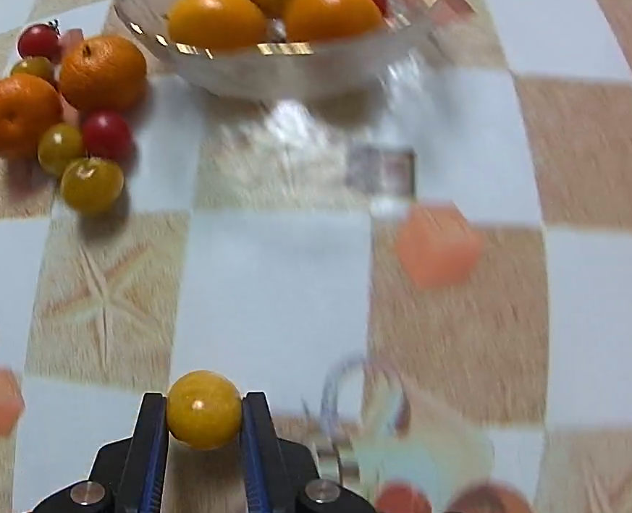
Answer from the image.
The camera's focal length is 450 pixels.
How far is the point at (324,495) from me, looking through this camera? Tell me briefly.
7.7 cm or so.

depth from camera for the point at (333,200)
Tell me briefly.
Around 15.1 cm.

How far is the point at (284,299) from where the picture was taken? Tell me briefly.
About 14.2 cm from the camera.

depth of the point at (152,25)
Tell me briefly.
Roughly 14.4 cm from the viewpoint.

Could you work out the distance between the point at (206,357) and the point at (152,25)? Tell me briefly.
approx 12.4 cm

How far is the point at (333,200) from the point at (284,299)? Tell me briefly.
Estimated: 3.8 cm.

